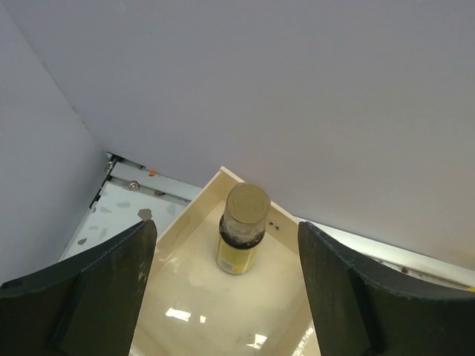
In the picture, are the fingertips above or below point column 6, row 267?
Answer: above
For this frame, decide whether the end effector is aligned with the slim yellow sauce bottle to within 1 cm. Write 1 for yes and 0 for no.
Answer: 0
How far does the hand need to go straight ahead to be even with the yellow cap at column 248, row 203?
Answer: 3.3 cm
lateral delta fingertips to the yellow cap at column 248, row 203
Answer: right 1.2 cm
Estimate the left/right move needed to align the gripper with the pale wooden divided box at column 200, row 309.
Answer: left 3.4 cm
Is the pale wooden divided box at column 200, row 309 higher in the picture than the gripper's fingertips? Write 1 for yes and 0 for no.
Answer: 0
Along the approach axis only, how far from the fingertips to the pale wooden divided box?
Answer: 1.8 cm
